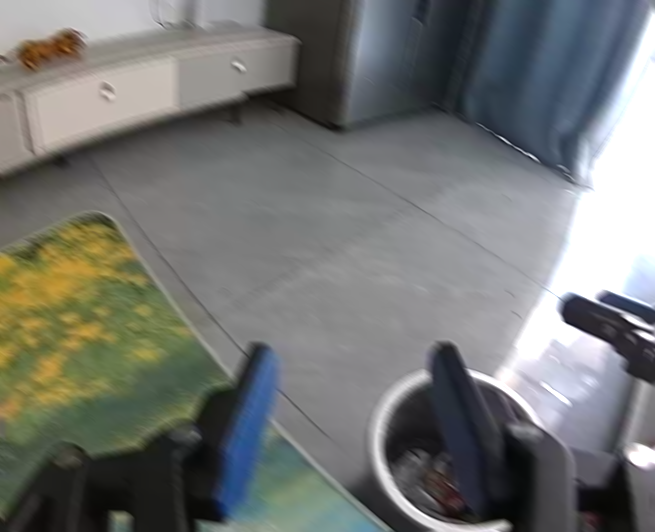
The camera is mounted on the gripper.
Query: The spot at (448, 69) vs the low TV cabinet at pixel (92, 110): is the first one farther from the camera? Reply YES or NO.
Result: YES
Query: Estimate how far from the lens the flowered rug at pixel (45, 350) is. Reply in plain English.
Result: The flowered rug at pixel (45, 350) sits 1 foot from the camera.
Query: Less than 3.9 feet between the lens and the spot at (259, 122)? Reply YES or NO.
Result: NO
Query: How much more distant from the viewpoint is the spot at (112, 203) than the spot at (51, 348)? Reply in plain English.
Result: Taking the spot at (51, 348) as the reference, the spot at (112, 203) is farther away by 3 feet.
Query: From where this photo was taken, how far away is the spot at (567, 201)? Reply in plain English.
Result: The spot at (567, 201) is at a depth of 5 feet.
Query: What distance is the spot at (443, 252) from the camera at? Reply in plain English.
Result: In this image, the depth of the spot at (443, 252) is roughly 4 feet.
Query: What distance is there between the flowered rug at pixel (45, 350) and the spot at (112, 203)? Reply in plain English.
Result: The real-world distance between the flowered rug at pixel (45, 350) and the spot at (112, 203) is approximately 3 feet.
